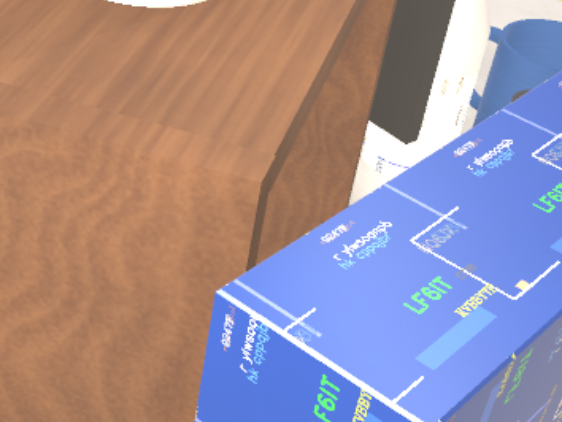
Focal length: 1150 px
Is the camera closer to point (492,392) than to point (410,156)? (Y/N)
Y
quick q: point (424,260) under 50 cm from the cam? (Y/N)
Y
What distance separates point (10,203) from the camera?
30.6 cm
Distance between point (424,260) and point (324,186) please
32.0 cm
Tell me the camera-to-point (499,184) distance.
29.4 cm
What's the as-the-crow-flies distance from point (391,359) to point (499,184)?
7.7 cm
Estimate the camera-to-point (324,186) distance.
58.2 cm
